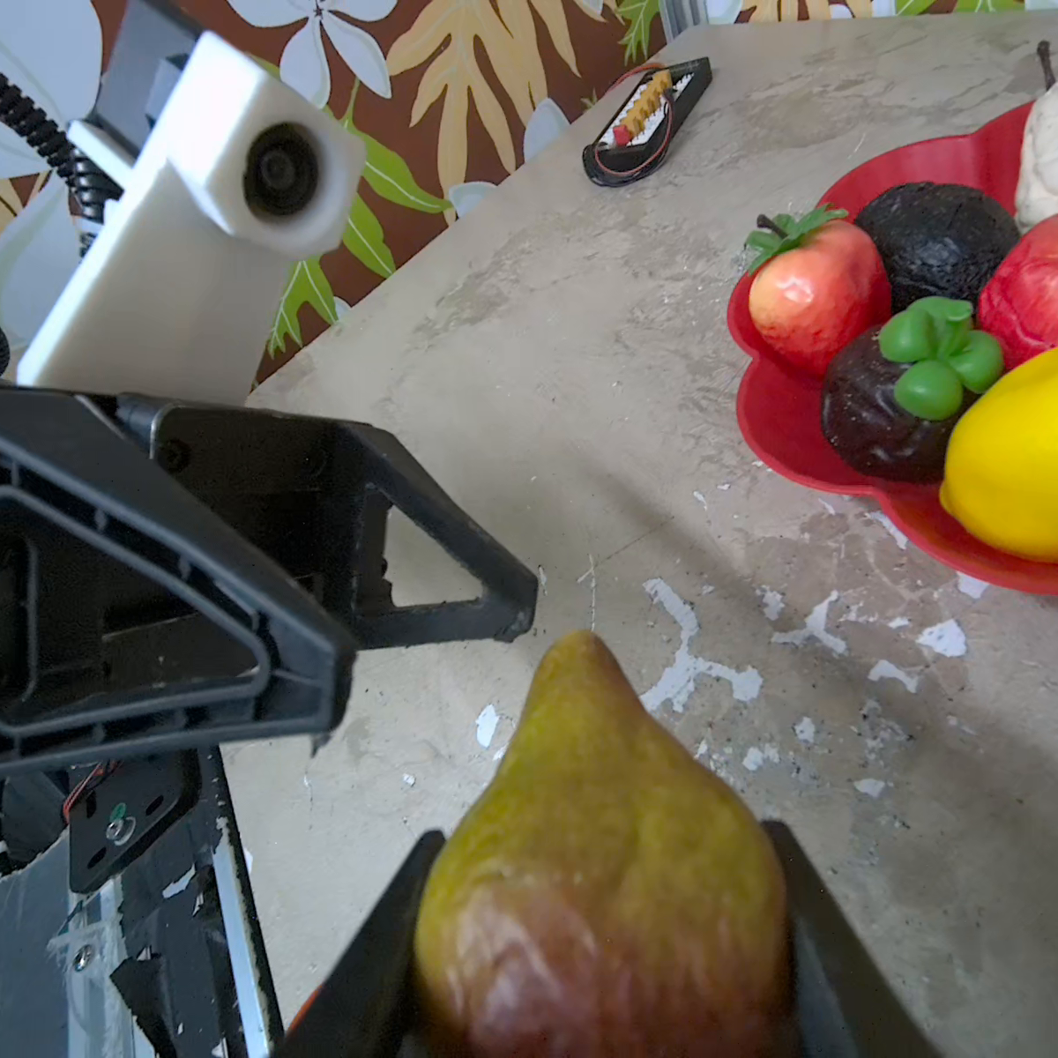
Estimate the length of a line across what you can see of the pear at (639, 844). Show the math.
Real span ≈ 4.2 cm
Edge pixels: (446, 844), (772, 844)
Span in pixels = 772 - 446 = 326 px
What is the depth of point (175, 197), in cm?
13.0
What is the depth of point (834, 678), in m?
0.23
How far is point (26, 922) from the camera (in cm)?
30.7
